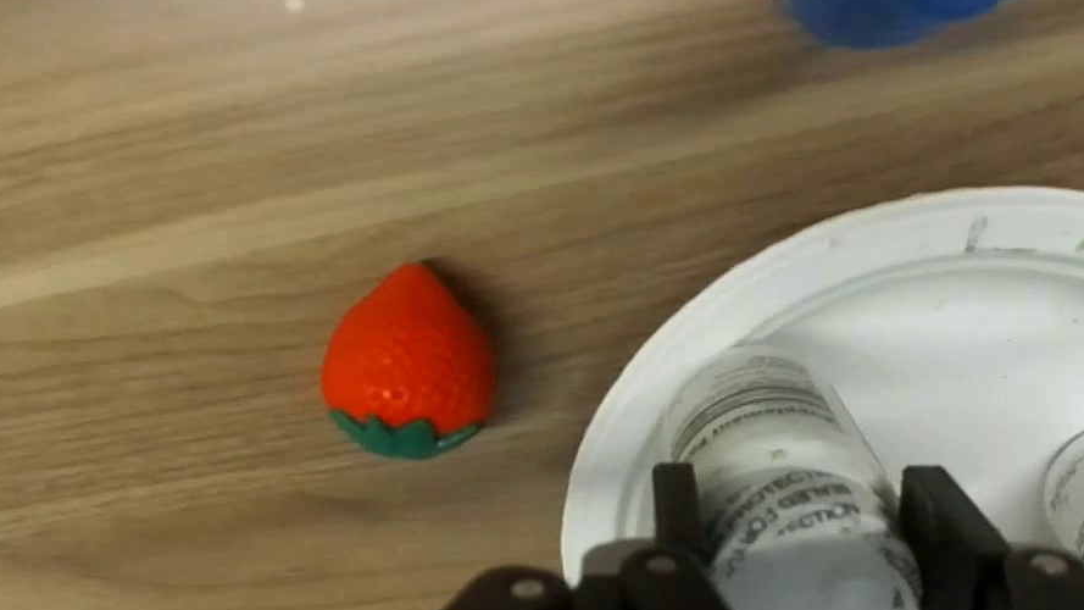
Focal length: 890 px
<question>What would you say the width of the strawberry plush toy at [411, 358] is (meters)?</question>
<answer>0.043 meters wide.</answer>
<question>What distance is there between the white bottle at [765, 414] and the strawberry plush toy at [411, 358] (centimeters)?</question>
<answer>~8.6 centimeters</answer>
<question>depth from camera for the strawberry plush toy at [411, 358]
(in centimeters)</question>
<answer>Looks like 21.2 centimeters.</answer>
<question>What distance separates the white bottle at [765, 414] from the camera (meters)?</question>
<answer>Estimated at 0.184 meters.</answer>
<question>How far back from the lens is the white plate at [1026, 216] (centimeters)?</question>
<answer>The camera is 20.5 centimeters from the white plate at [1026, 216].</answer>
